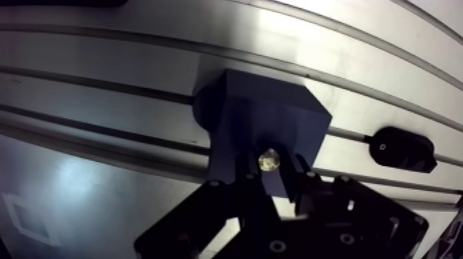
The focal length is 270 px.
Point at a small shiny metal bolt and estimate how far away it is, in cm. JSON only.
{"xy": [269, 160], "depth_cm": 17.5}
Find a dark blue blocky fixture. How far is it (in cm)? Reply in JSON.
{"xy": [275, 117], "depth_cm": 17.0}
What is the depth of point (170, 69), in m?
0.227
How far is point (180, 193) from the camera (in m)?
0.274
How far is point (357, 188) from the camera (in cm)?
12.1
